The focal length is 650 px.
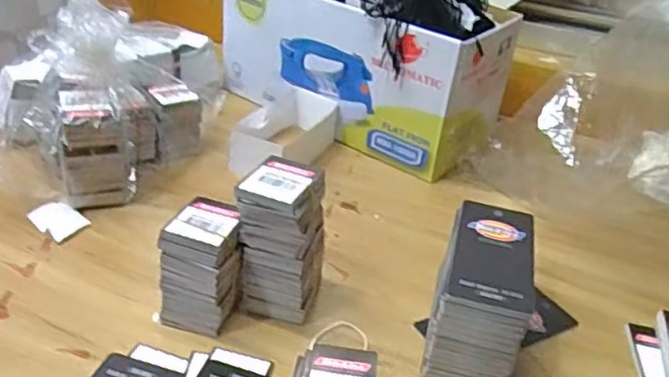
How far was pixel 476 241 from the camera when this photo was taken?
16.52 inches

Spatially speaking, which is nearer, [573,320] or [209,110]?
[573,320]

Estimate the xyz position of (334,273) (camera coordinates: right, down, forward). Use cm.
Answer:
(0.0, 6.2, 47.6)

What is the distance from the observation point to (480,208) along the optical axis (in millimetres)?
455

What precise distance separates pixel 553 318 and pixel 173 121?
0.350m

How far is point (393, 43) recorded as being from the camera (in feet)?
1.854

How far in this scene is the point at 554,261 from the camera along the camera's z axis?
52.0 cm

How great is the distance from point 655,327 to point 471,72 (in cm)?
24.8

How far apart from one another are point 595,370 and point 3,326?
1.211ft

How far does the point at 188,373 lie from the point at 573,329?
26.0 centimetres

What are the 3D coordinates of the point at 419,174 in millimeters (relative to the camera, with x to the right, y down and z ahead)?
(79, -13, 604)

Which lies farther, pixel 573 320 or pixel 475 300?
pixel 573 320

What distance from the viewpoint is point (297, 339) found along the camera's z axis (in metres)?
0.416

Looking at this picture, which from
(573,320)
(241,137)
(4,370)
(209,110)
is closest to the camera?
(4,370)

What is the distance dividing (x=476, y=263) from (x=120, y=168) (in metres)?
0.278

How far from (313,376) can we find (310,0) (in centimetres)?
37.0

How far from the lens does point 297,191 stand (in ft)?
1.276

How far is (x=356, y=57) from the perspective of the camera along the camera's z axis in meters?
0.591

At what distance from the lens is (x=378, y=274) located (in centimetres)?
47.8

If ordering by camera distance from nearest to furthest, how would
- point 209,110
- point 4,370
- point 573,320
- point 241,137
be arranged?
point 4,370, point 573,320, point 241,137, point 209,110

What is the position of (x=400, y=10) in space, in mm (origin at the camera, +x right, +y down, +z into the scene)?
(57, -152, 557)

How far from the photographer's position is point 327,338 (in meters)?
0.419

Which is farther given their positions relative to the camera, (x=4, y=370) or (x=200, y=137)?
(x=200, y=137)
